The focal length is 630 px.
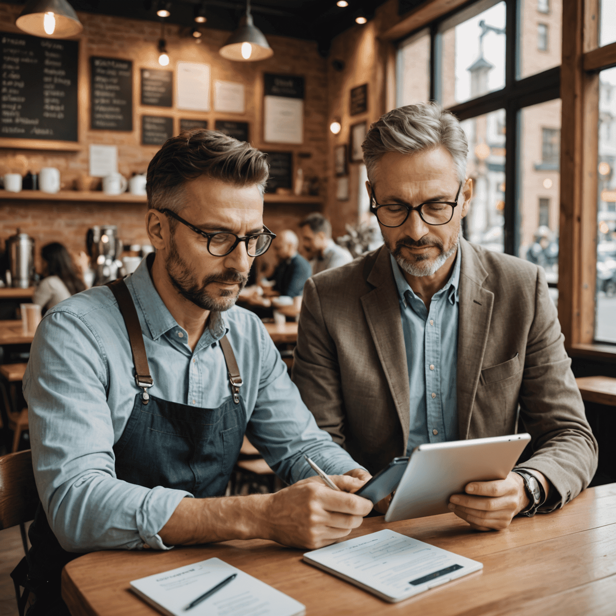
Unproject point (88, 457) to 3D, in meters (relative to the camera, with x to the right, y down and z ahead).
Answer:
(-0.40, 0.27, 1.15)

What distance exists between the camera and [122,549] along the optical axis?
1.11 meters

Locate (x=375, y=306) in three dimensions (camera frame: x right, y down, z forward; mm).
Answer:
(193, -3, 1780)

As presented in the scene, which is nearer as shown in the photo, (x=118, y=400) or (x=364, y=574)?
(x=364, y=574)

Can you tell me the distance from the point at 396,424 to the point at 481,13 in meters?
4.58

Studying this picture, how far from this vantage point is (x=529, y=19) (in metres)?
4.60

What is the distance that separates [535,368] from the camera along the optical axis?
1.70 metres

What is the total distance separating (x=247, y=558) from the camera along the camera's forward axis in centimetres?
108

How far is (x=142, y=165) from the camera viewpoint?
6809mm

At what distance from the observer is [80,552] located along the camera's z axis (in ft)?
3.74

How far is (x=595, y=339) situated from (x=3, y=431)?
155 inches

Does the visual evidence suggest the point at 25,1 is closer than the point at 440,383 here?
No

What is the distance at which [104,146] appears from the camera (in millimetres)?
6586

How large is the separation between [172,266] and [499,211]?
405 cm

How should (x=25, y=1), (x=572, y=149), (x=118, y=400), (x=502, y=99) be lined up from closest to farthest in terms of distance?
(x=118, y=400), (x=572, y=149), (x=502, y=99), (x=25, y=1)

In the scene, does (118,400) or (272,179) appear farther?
(272,179)

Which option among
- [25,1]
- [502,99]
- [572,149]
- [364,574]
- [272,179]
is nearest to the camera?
[364,574]

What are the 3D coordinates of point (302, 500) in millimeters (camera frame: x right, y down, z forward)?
(-9, 340, 1104)

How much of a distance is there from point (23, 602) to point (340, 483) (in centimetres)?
72

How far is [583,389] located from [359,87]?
185 inches

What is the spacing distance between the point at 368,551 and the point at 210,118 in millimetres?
6597

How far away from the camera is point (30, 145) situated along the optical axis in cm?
619

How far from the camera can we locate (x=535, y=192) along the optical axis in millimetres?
4598
